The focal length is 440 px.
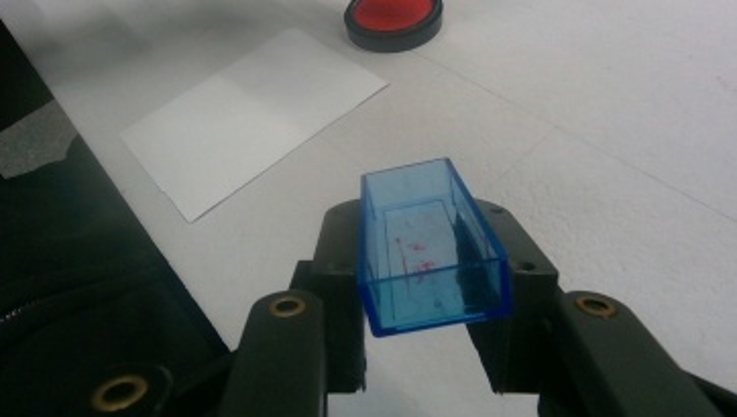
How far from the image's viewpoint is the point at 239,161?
26.1 centimetres

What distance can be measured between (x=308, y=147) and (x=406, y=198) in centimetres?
14.1

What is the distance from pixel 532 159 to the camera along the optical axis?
0.760 feet

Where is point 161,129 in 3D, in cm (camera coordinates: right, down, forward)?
(-13.4, -5.2, 28.8)

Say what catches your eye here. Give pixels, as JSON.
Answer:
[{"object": "blue cap", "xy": [428, 245]}]

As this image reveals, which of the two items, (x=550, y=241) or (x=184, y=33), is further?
(x=184, y=33)

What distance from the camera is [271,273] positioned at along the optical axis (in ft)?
0.705

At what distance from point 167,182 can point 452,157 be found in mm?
165

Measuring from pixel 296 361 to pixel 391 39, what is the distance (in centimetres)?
26.8

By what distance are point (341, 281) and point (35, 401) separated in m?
0.189

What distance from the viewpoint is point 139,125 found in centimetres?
29.4

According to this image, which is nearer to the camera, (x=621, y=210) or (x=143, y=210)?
(x=621, y=210)

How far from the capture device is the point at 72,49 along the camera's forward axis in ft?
1.182

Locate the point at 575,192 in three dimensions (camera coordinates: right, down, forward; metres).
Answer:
(0.102, -0.008, 0.216)

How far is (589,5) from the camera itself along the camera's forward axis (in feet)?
0.984

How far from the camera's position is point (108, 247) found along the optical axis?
249 millimetres

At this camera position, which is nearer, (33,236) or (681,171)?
(681,171)

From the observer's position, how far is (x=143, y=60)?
13.34 inches
